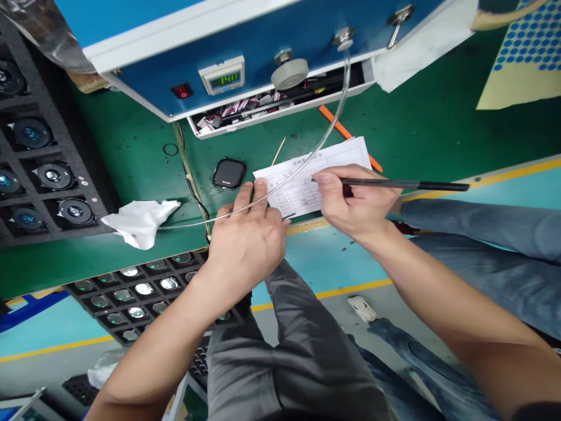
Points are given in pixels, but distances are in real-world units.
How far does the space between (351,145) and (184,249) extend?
30.2 cm

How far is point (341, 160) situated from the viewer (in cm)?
26.5

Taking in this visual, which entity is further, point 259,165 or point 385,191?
point 259,165

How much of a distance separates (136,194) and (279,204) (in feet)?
0.682

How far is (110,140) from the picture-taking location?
0.207 m

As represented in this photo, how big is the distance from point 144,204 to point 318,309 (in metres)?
0.595

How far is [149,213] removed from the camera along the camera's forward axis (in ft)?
0.733

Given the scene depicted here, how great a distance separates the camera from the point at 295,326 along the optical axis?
1.671ft

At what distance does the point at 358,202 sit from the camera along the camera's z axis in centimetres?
22.1

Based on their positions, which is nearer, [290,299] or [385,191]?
[385,191]

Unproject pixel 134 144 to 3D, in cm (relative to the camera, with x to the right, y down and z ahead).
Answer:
(-19.2, -11.8, 21.5)

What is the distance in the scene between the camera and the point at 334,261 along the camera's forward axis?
1230mm

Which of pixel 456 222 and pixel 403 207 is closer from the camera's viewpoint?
pixel 456 222

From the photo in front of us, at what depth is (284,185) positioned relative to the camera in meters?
0.264

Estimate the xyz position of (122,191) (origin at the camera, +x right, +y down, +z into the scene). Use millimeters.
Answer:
(-227, -37, 229)

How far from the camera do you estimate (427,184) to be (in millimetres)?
174

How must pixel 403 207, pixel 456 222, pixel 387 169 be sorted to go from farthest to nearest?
pixel 403 207, pixel 456 222, pixel 387 169

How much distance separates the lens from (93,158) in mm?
196

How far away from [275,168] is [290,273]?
2.202ft

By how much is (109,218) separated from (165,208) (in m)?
0.069

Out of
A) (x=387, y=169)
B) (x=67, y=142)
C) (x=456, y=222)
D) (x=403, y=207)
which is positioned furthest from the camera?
(x=403, y=207)

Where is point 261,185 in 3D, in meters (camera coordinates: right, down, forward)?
(-0.026, -0.043, 0.249)

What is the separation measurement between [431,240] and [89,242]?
122.2 centimetres
